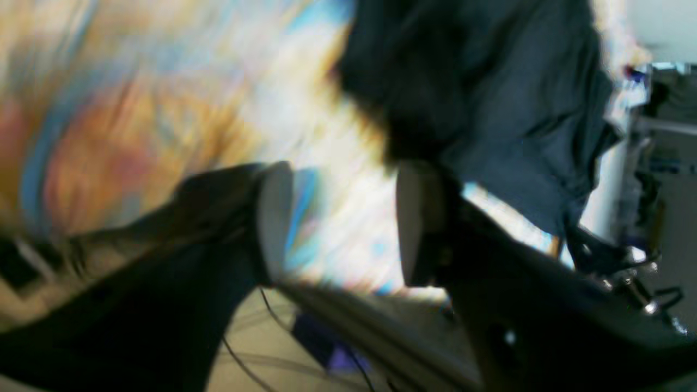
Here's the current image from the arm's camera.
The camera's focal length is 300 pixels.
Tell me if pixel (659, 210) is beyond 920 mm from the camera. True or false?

true

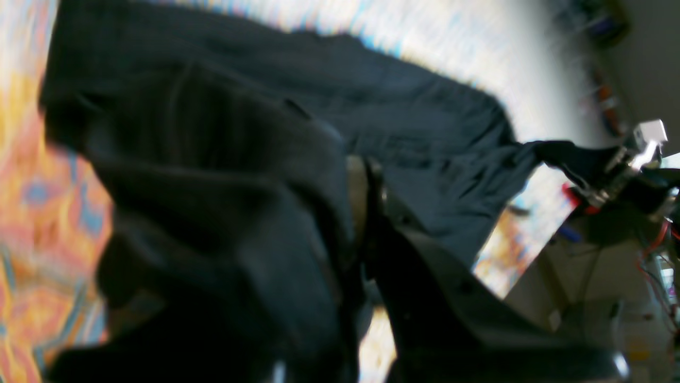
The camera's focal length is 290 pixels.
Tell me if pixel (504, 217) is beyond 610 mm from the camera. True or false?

false

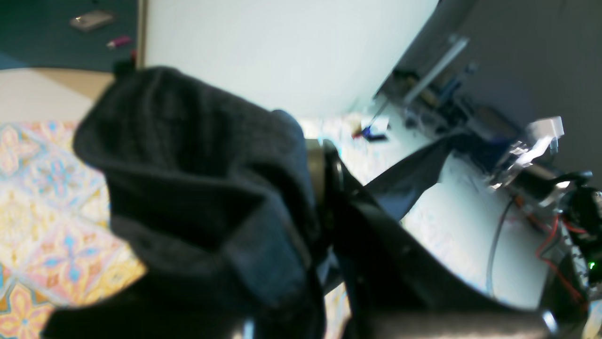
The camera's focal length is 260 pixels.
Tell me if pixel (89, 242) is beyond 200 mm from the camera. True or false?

true

